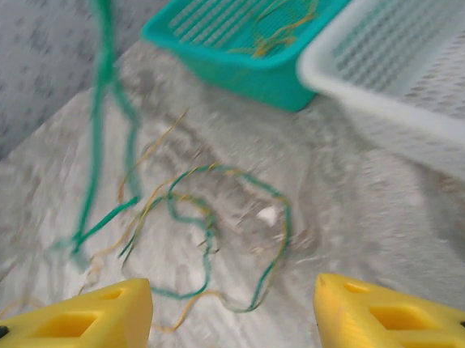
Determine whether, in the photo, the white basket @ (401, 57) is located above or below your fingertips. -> In the photo, the white basket @ (401, 57) is above the fingertips.
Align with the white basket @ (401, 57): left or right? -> Right.
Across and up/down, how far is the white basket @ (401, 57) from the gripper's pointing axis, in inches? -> You'd move 6.9 in to the right and 1.6 in up.
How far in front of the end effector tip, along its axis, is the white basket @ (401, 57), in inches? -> Roughly 10.5 in ahead of the tips.
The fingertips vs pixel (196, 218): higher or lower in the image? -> The fingertips are lower in the image.
